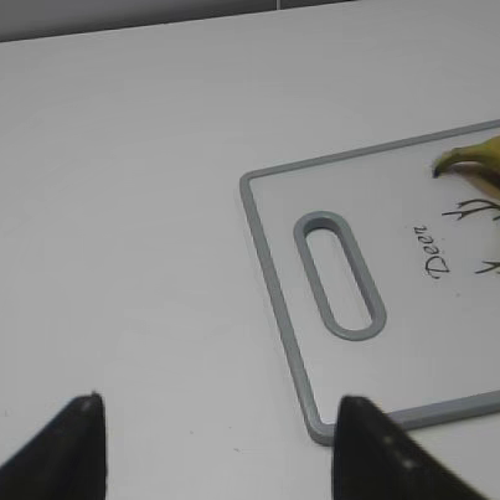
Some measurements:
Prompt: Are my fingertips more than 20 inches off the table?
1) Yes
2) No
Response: 2

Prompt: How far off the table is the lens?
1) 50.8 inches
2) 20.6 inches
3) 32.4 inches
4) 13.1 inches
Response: 4

